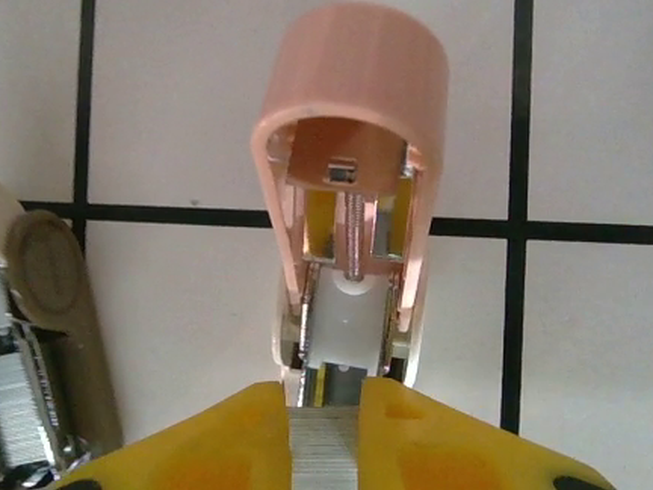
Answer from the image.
**Give the straight-line distance between the hinged-open pink stapler @ 354,117 and the tool tip. Use cm.**
I estimate 5.2 centimeters.

